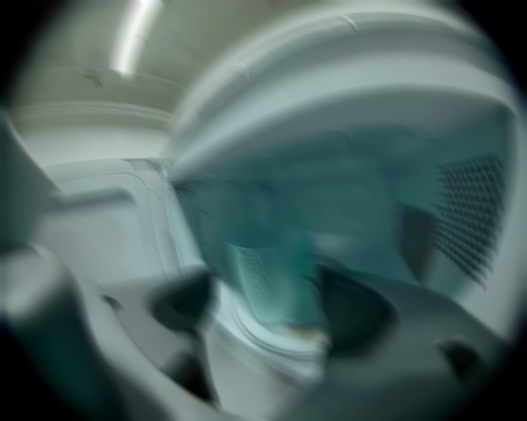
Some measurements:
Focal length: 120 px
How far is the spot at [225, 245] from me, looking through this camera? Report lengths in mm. 239 millimetres
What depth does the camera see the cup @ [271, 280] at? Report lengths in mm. 85 millimetres
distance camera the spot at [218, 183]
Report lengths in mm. 218 millimetres
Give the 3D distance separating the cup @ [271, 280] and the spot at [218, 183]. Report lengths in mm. 188 millimetres
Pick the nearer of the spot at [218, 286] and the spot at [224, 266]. the spot at [218, 286]
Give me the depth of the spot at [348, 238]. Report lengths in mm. 243 millimetres
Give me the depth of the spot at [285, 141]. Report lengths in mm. 66 millimetres
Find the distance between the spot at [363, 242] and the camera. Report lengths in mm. 221 millimetres
